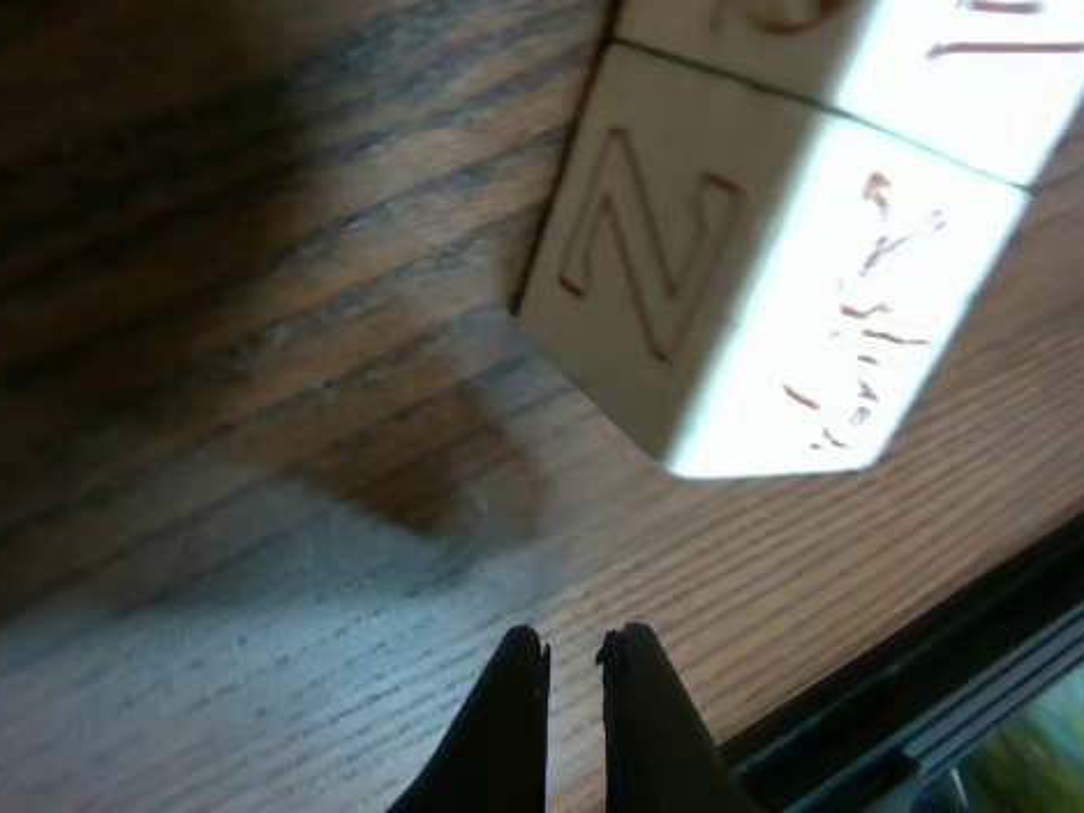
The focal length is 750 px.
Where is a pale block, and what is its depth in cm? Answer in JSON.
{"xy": [770, 250], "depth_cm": 5.5}
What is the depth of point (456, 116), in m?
0.067
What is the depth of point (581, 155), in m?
0.072
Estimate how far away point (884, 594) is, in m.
0.179
